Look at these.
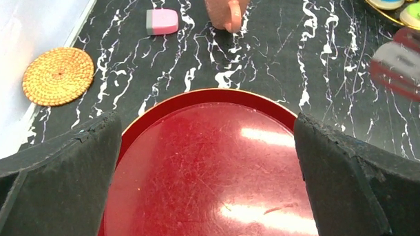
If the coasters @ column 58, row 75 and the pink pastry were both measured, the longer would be the coasters.
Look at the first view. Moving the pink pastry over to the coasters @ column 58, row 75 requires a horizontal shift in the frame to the left.
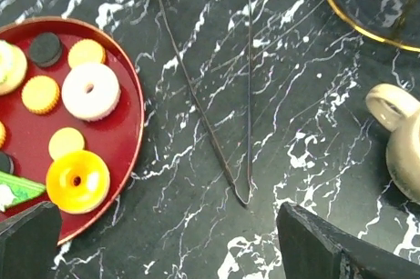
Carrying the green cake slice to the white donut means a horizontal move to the right in the frame.
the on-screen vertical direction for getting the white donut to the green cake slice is down
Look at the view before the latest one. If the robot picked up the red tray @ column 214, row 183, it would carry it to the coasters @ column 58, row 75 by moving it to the left in the frame.
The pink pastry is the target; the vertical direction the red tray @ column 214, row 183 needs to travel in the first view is up.
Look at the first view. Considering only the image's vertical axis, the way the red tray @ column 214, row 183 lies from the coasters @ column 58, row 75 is down.
